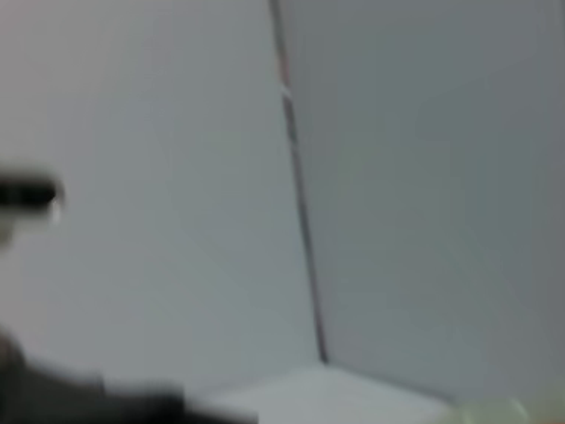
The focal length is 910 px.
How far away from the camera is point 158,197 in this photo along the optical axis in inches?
35.97

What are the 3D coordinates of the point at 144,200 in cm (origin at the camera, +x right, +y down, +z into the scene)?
(-13.4, -1.1, 90.9)

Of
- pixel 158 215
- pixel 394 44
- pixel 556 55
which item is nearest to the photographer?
pixel 556 55

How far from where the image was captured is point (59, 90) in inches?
34.29

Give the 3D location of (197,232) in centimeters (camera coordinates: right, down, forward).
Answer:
(-8.5, 2.1, 93.1)

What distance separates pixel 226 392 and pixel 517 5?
507mm

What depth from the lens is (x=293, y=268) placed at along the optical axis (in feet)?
3.194

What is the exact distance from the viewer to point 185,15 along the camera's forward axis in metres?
0.911

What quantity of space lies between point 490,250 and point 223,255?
1.052 ft

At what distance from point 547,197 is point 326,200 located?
317 mm

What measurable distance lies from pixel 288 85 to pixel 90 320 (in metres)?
0.307

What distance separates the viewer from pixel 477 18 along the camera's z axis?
26.73 inches

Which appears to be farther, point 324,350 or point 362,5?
point 324,350

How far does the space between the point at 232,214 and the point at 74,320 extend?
0.184 m

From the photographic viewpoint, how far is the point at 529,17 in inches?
24.89

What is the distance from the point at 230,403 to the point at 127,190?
23.3 cm

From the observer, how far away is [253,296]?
96.1 centimetres

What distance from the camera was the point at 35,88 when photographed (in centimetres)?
86.2

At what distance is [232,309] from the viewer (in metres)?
0.953

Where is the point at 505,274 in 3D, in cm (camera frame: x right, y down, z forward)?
(17.3, 4.9, 70.3)

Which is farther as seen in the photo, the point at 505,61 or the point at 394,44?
the point at 394,44

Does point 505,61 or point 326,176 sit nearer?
point 505,61

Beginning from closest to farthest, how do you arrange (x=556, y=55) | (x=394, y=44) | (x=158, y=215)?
(x=556, y=55)
(x=394, y=44)
(x=158, y=215)
